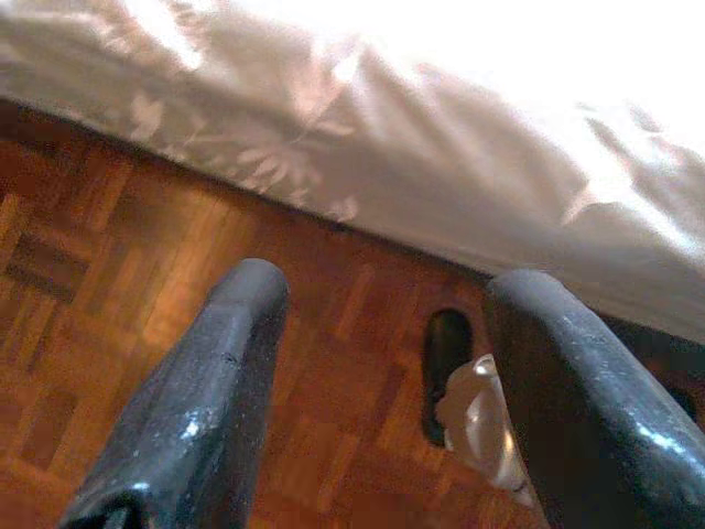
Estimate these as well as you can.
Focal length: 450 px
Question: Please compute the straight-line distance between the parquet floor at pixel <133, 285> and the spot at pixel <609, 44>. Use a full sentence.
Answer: A straight line from the parquet floor at pixel <133, 285> to the spot at pixel <609, 44> would be 29.0 inches long.

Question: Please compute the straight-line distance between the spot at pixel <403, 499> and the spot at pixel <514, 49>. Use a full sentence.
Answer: A straight line from the spot at pixel <403, 499> to the spot at pixel <514, 49> would be 26.6 inches long.

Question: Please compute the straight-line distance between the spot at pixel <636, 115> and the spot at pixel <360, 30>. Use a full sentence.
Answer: A straight line from the spot at pixel <636, 115> to the spot at pixel <360, 30> would be 7.1 inches long.

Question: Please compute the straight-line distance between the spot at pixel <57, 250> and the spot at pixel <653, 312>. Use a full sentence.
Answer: A straight line from the spot at pixel <57, 250> to the spot at pixel <653, 312> would be 34.5 inches long.

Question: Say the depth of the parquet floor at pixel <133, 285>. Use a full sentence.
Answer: The z-distance from the camera to the parquet floor at pixel <133, 285> is 29.6 inches.

